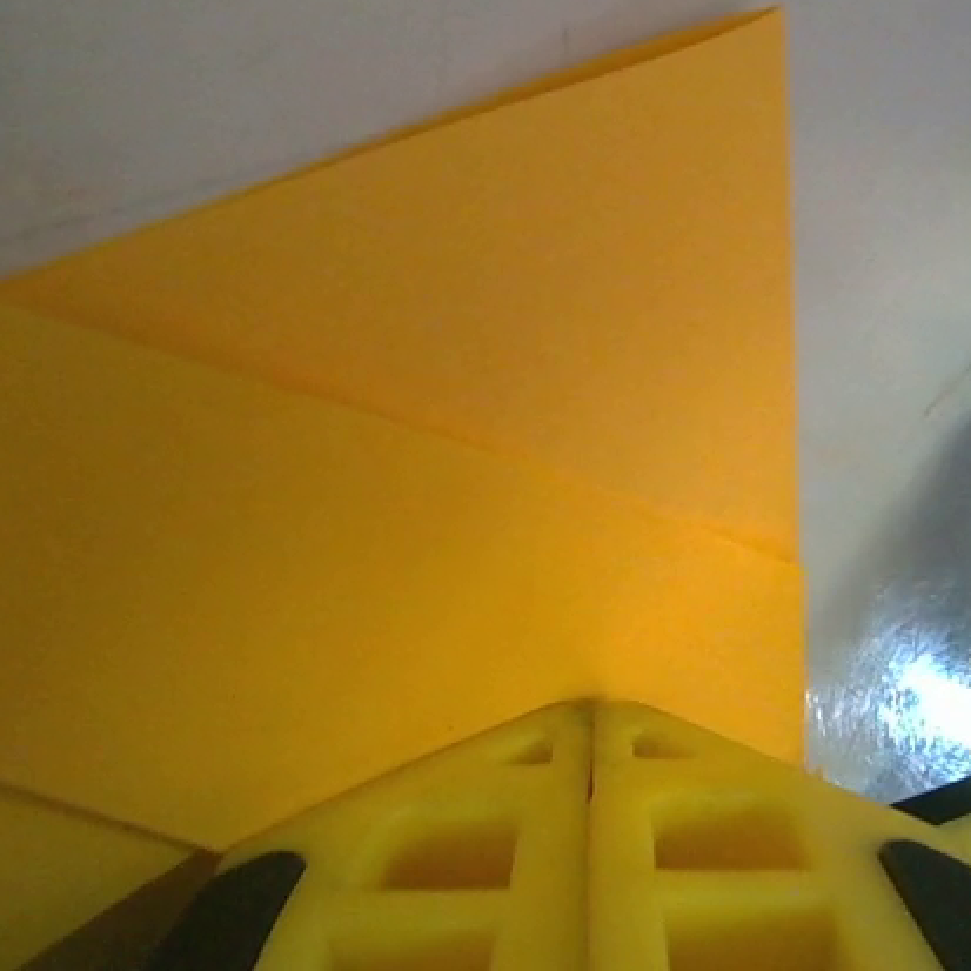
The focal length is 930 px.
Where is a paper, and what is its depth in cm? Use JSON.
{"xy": [146, 588], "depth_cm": 5.7}
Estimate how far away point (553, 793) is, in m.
0.071
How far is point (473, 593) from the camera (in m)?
0.074
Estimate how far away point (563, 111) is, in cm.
6.7
